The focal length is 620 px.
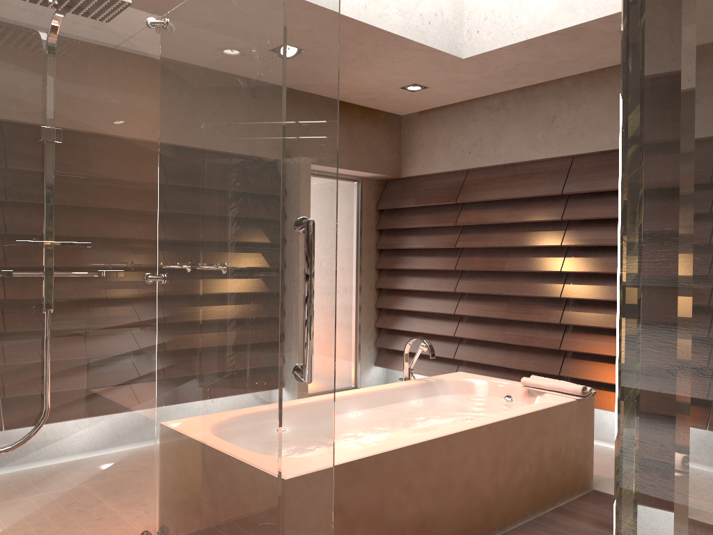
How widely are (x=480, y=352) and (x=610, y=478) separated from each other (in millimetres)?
1746

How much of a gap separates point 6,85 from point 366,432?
201 centimetres

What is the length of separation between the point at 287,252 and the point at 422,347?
7.37 ft

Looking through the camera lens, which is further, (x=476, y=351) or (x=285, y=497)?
(x=476, y=351)

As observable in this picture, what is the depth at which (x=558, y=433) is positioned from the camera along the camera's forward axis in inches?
120

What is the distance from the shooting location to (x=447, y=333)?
209 inches

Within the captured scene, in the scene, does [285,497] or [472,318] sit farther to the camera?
[472,318]

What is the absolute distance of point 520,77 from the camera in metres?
4.33

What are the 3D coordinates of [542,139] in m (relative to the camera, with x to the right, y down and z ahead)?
(1.42, -0.97, 4.71)

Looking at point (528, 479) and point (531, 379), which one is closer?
point (528, 479)

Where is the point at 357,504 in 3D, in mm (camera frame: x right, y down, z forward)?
(4, 828, 2156)

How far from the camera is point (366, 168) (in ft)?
18.2

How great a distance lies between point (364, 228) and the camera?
5875 millimetres

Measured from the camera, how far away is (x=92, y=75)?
1409 mm

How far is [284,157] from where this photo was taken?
60.6 inches

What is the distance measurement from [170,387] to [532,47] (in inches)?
125

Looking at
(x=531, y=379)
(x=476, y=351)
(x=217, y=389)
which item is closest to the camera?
(x=217, y=389)

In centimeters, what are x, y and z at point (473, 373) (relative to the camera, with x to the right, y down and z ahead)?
(97, 88, 514)

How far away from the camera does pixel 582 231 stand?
444 cm

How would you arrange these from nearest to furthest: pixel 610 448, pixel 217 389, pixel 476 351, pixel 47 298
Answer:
1. pixel 47 298
2. pixel 217 389
3. pixel 610 448
4. pixel 476 351

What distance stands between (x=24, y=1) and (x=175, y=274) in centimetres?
69

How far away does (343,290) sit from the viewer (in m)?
5.75

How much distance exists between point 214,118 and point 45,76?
0.38 m
